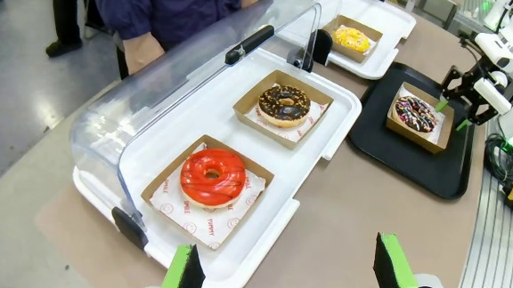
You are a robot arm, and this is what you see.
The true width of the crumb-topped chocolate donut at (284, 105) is 9 cm.
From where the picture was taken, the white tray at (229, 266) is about 41 cm away.
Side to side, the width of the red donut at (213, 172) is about 9 cm.
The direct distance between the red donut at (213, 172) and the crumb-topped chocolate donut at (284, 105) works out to 19 cm.
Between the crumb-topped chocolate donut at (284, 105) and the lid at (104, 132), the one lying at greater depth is the crumb-topped chocolate donut.
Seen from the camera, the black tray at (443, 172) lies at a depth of 56 cm.
